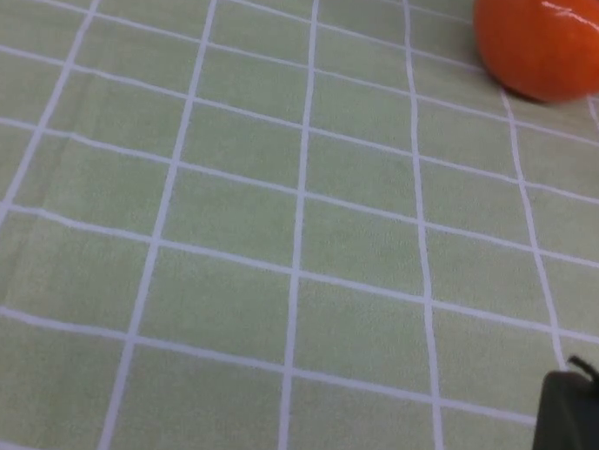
- quick q: the spot at (x=235, y=43) farther from cam than the spot at (x=98, y=206)? Write 1 for yes and 0 for no.
- 1
- i need the depth for the spot at (x=268, y=105)
- approximately 31 cm
- how far away is the spot at (x=535, y=187) from the camera in this shot
- approximately 33 cm
- distance from camera to the spot at (x=417, y=192)?
- approximately 30 cm
- For the spot at (x=242, y=215) and the spot at (x=294, y=425), which is farther from the camera?
- the spot at (x=242, y=215)
- Length of the straight line joining the spot at (x=268, y=105) and the spot at (x=294, y=425)?
- approximately 14 cm
